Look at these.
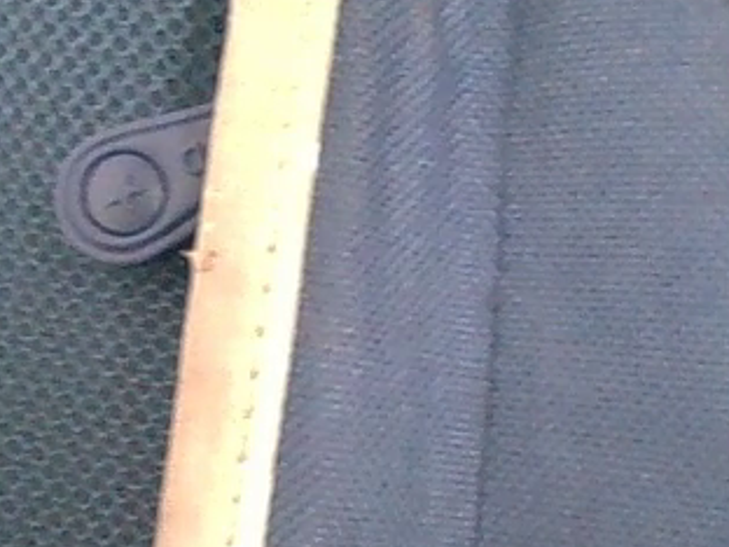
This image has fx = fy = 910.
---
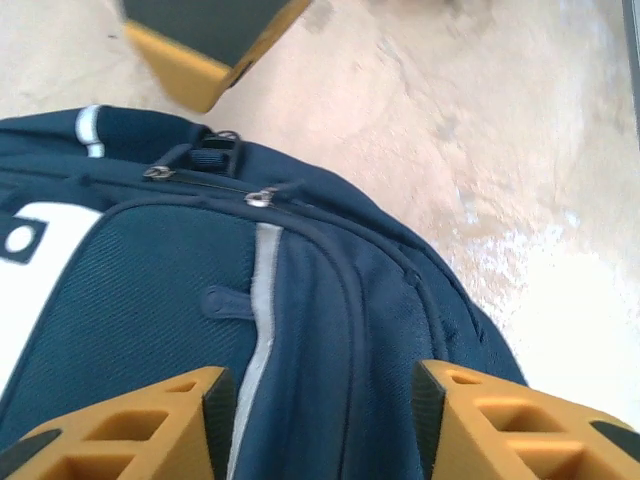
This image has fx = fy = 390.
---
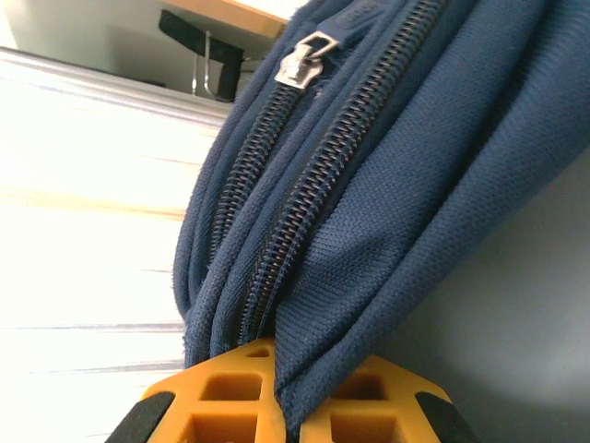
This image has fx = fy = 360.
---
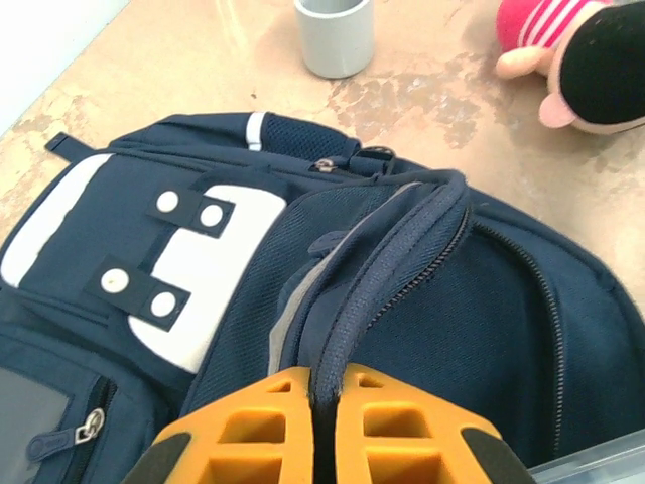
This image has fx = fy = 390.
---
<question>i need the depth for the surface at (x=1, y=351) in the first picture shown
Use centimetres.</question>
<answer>Somewhere near 9.5 cm.</answer>
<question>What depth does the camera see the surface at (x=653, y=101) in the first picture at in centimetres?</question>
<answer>The camera is 9.9 cm from the surface at (x=653, y=101) in the first picture.</answer>
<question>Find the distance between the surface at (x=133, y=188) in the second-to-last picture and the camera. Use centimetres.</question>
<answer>Roughly 72.2 cm.</answer>
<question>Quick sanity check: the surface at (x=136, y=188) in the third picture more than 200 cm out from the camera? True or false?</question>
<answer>false</answer>
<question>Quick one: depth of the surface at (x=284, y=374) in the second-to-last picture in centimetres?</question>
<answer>It's roughly 6.0 cm from the lens.</answer>
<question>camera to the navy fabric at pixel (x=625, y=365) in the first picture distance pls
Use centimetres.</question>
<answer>It's roughly 9.3 cm from the lens.</answer>
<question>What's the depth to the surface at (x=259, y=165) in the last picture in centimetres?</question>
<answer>It's 26.9 cm away.</answer>
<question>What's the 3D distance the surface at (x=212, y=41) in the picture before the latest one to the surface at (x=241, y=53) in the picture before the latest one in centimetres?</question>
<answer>Best guess: 22.0 cm.</answer>
